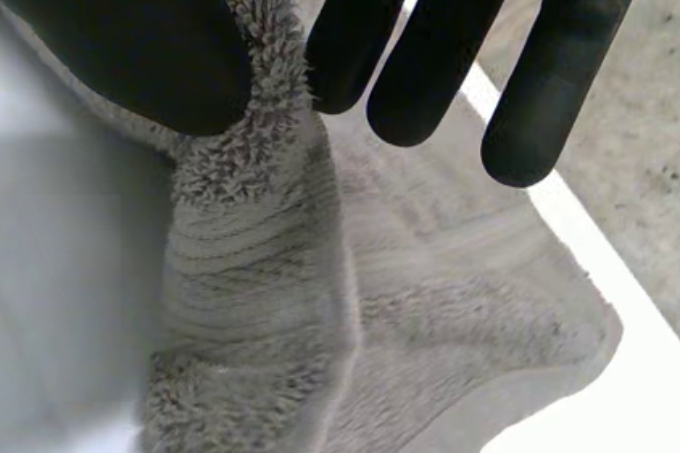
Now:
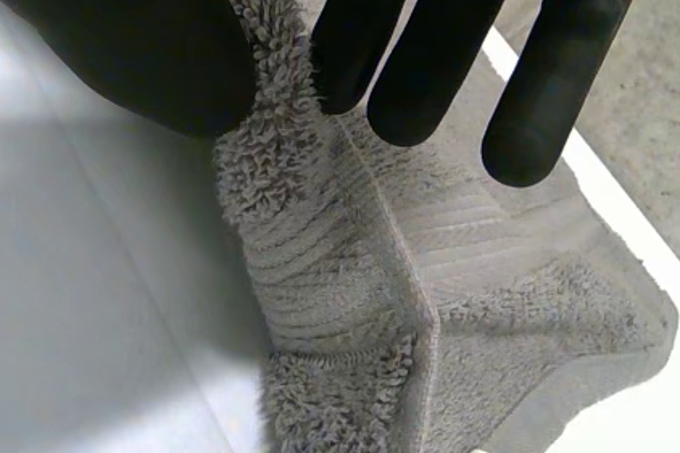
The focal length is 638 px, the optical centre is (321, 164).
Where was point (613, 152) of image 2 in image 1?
[568, 164]
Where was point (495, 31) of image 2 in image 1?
hidden
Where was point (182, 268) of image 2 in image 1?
[39, 263]
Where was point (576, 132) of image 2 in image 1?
hidden
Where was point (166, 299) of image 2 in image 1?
[14, 296]
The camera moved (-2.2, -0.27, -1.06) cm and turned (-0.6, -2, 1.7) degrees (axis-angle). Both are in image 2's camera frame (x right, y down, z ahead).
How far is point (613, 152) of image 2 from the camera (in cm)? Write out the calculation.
In image 1: (568, 164)
Lens distortion: small
Corrected for the turn = (568, 164) rotated by (0.6, 2, -1.7) degrees = (594, 150)
Disparity in x = 594 - 613 = -19 px
Pixels from centre = 594 - 321 = 273 px
Depth = (focal length * move right - pixels from centre * move ahead) / disparity = (638 * (-2.2) - 273 * (-1.06)) / (-19) = (-1403.6 - (-289.38)) / (-19) = -1114.22 / (-19) = 58.6 cm
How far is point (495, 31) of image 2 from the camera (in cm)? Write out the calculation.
In image 1: hidden, so can't triangulate
Depth by eye: about 63.8 cm
